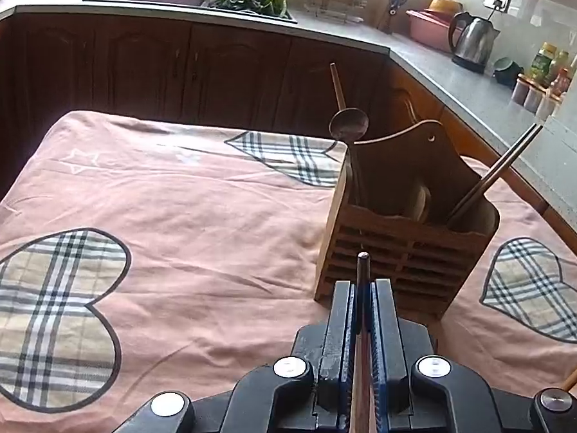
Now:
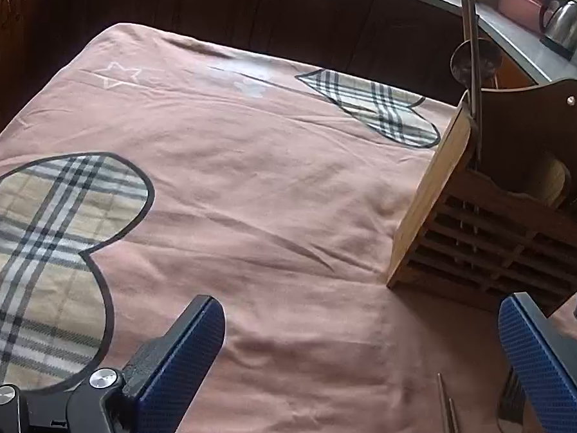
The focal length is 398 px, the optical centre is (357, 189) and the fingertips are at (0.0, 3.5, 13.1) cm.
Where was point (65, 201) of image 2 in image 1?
[65, 269]
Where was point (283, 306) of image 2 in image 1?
[238, 322]
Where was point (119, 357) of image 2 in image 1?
[129, 372]
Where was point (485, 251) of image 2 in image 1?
[379, 262]
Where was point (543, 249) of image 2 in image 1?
[425, 253]
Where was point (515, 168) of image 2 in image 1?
[397, 194]
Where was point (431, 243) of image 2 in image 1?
[338, 262]
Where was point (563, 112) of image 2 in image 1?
[426, 147]
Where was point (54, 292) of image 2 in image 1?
[73, 335]
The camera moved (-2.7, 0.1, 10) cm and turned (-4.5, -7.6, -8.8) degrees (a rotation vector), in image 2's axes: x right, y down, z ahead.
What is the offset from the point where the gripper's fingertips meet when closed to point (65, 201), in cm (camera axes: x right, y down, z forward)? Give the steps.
Match in image 1: (65, 269)
Lens distortion: too large to triangulate
Estimated depth ~ 23.5 cm
Right of the camera ~ -21.5 cm
Down from the camera ~ 0.9 cm
Offset = (right, down, depth) - fingertips = (-21.5, 0.9, 23.5) - (0.0, 3.5, 13.1) = (-21.5, -2.6, 10.4) cm
Between the fingers? no
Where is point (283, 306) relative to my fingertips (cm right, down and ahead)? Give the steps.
Match in image 1: (238, 322)
Lens distortion: too large to triangulate
Estimated depth ~ 24.8 cm
Right of the camera ~ -4.8 cm
Down from the camera ~ 7.6 cm
Offset = (right, down, depth) - fingertips = (-4.8, 7.6, 24.8) - (0.0, 3.5, 13.1) = (-4.8, 4.1, 11.7) cm
Between the fingers? no
